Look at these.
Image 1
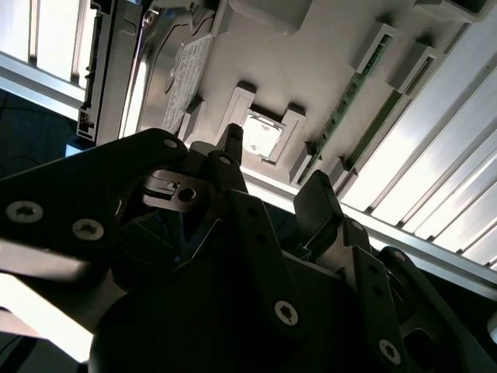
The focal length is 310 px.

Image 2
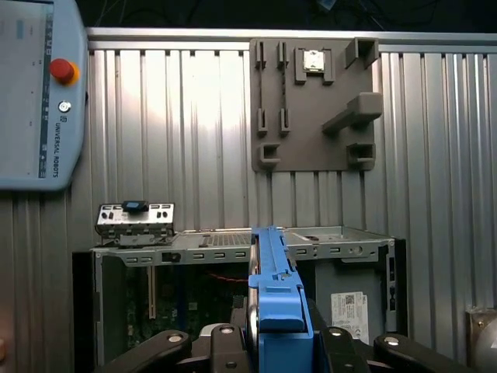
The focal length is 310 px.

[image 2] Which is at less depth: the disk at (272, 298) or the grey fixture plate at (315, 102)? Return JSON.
{"answer": "disk"}
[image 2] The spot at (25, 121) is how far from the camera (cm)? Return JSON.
{"answer_cm": 44.6}
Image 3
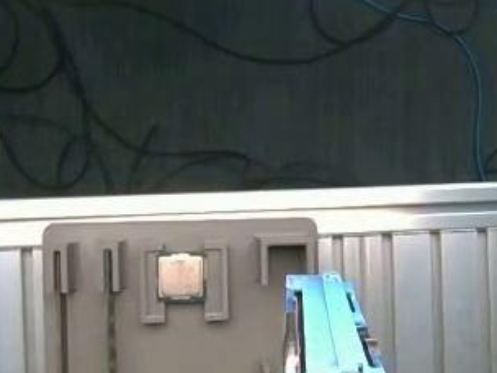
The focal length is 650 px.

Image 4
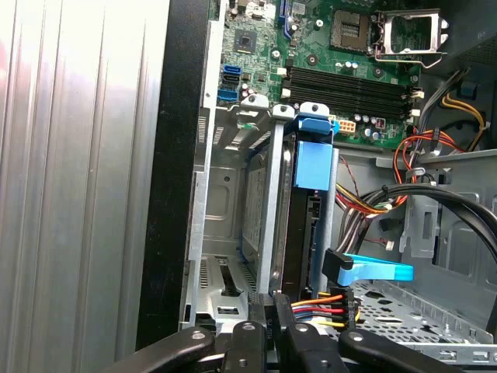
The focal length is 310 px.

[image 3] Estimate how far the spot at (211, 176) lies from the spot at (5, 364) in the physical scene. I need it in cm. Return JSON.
{"answer_cm": 85.7}
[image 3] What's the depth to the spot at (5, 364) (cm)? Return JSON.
{"answer_cm": 49.5}
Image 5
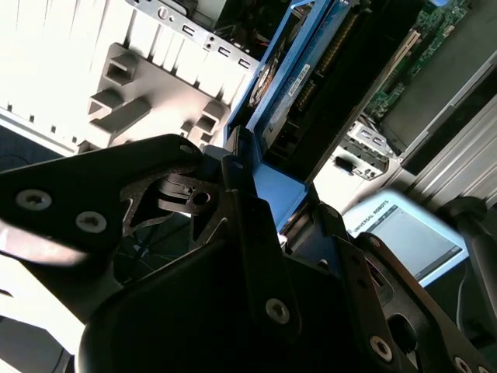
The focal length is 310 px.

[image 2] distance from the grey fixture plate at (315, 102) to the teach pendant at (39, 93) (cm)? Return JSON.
{"answer_cm": 42.2}
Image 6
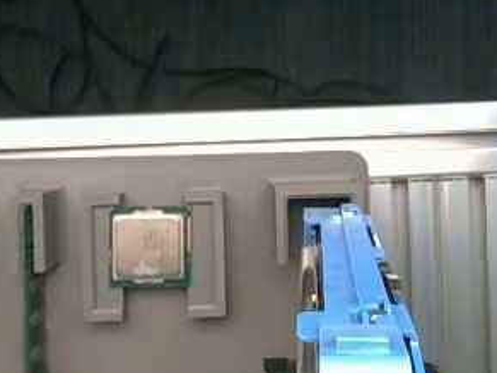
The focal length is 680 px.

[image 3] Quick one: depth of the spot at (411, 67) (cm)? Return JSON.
{"answer_cm": 135.6}
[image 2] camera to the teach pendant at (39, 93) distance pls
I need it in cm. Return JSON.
{"answer_cm": 44.7}
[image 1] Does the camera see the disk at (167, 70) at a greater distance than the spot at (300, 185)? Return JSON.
{"answer": false}
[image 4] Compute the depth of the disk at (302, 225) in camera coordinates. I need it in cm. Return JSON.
{"answer_cm": 17.8}
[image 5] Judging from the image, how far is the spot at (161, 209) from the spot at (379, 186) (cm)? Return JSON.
{"answer_cm": 49.1}
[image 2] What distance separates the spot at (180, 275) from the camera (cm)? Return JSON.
{"answer_cm": 47.3}
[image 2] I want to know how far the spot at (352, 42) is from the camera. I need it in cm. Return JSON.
{"answer_cm": 48.2}
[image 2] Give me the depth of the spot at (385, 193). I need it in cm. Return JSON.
{"answer_cm": 52.1}
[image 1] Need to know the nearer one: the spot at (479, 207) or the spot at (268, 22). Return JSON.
{"answer": "spot at (268, 22)"}
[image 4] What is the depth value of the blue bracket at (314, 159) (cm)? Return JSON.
{"answer_cm": 17.4}
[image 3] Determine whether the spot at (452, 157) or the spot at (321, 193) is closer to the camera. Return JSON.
{"answer": "spot at (321, 193)"}
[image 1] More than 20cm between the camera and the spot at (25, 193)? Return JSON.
{"answer": false}
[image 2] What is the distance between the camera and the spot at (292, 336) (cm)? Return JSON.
{"answer_cm": 10.5}
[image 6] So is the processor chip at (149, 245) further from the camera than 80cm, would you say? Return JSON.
{"answer": false}
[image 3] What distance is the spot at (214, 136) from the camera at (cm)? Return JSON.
{"answer_cm": 133.5}
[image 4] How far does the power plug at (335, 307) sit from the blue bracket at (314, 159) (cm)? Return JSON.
{"answer_cm": 8.2}
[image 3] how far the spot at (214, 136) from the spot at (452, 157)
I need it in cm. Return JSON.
{"answer_cm": 50.2}
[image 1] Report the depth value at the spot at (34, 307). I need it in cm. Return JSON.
{"answer_cm": 6.2}
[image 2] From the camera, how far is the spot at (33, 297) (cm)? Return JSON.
{"answer_cm": 47.3}
